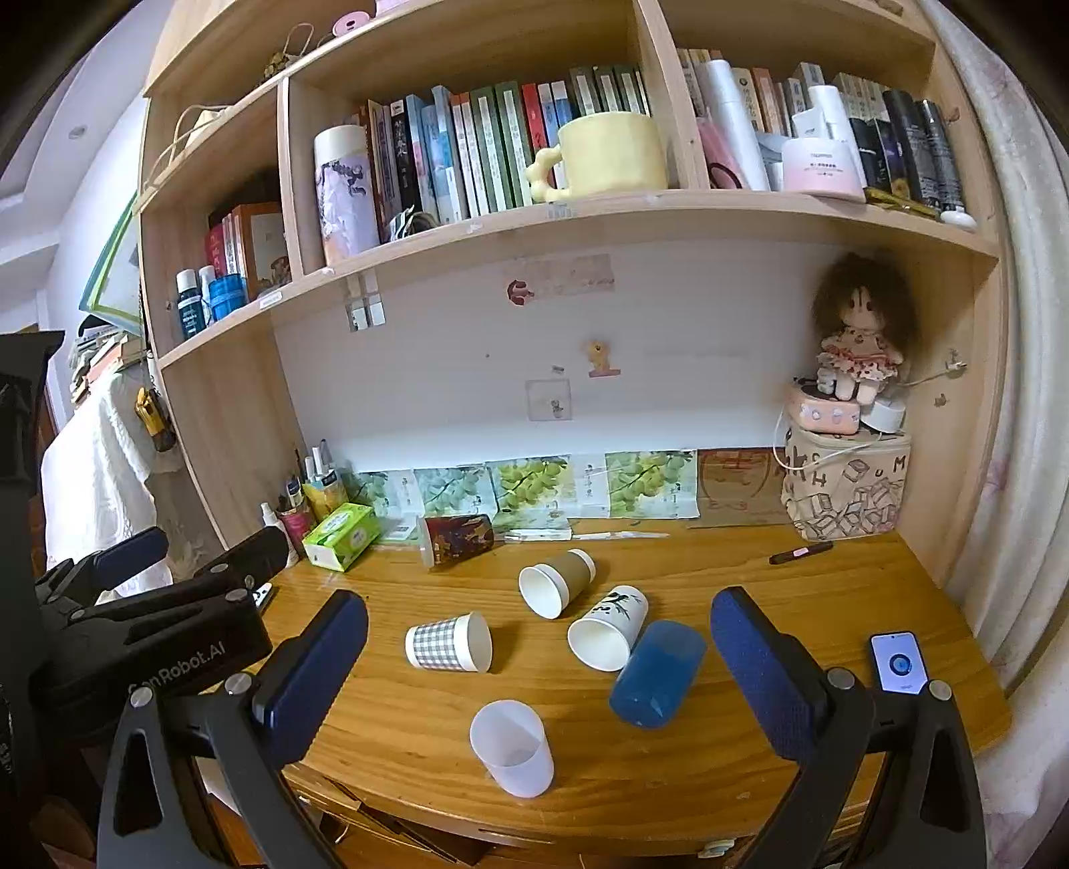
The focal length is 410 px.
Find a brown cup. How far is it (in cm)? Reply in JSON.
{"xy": [556, 582], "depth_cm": 47.6}
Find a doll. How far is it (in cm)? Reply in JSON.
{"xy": [858, 344], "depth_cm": 43.0}
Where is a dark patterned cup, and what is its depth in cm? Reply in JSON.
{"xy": [456, 539], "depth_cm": 61.3}
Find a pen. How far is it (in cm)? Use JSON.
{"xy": [800, 552], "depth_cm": 49.7}
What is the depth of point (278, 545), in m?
0.141
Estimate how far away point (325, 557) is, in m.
0.641
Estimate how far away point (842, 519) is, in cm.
49.5
